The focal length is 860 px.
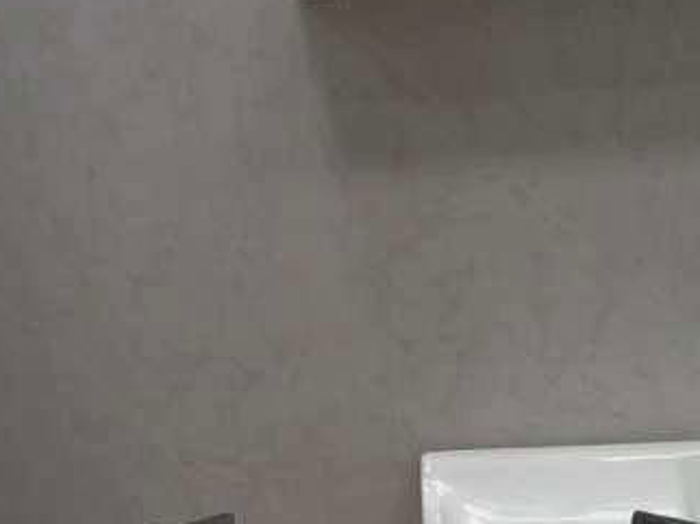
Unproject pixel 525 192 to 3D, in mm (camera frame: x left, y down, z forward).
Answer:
(-137, -54, 672)

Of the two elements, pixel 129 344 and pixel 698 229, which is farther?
pixel 129 344

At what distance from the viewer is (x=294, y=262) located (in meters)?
0.696

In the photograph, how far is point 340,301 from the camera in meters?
0.699

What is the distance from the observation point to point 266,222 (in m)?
0.692

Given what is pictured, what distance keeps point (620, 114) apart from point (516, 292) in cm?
15.8

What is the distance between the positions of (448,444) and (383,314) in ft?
0.414

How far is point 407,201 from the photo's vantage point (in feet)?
2.230

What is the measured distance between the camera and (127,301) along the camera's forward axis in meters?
0.714

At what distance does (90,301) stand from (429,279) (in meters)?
0.280

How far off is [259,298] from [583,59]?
31.3 centimetres

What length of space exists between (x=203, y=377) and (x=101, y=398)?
92 mm

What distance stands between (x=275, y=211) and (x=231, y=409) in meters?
0.173

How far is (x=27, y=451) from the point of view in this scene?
0.747 m

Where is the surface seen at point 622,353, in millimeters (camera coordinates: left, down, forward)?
(-223, 75, 688)

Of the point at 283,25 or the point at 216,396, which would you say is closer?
the point at 283,25

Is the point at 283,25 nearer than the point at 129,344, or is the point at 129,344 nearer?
the point at 283,25

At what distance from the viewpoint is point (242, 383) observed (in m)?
0.719

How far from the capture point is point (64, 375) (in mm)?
731

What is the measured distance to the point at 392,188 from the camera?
0.679 metres

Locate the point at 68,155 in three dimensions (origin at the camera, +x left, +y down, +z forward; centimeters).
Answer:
(22.2, -8.3, 69.6)
